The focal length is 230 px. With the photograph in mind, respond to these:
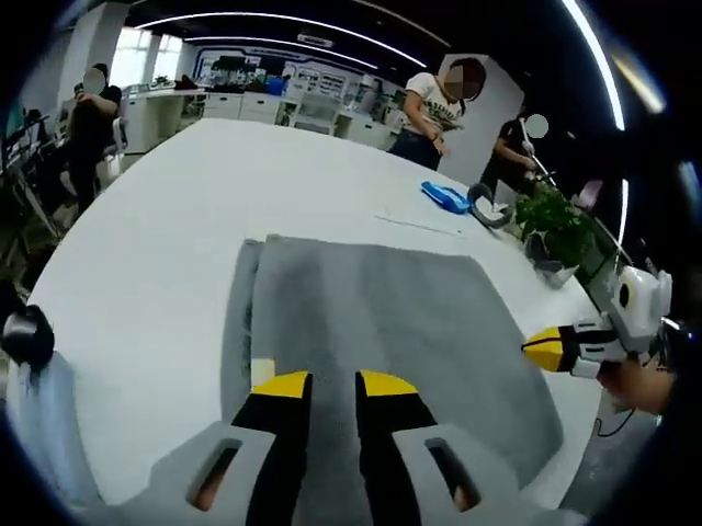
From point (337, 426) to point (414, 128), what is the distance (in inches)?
53.16

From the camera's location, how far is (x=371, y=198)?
1.412 feet

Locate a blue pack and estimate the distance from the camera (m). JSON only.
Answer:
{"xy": [444, 197], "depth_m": 0.558}

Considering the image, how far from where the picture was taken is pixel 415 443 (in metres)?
0.053

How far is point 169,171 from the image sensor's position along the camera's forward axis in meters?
0.289

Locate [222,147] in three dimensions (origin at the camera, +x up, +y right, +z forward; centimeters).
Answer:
(26.9, -27.0, 42.2)

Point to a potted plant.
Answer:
[548, 219]

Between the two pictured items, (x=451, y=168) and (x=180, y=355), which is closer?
(x=180, y=355)

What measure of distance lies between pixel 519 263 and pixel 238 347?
69.9 cm

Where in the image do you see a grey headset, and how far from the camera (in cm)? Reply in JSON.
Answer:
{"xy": [488, 210], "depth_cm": 66.5}

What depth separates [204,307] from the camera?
0.161 meters

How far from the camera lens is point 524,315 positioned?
327mm

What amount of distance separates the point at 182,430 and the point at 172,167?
0.402 meters

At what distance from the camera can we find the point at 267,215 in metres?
0.280

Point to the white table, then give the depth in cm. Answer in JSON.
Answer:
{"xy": [165, 197], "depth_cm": 23.8}

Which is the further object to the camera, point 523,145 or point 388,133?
point 388,133

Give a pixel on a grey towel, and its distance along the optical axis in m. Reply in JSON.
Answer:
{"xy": [373, 307], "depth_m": 0.224}

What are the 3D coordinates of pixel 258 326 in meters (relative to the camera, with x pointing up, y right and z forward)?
(-0.045, -0.065, 0.167)

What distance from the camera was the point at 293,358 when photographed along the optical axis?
157mm

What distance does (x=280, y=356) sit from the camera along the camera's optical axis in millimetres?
154

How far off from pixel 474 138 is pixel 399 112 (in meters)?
1.188
